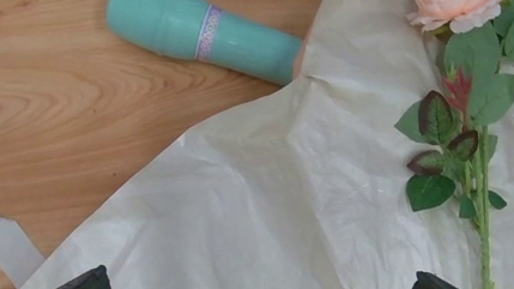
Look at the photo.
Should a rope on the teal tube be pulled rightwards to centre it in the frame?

yes

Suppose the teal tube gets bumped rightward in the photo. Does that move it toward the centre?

yes

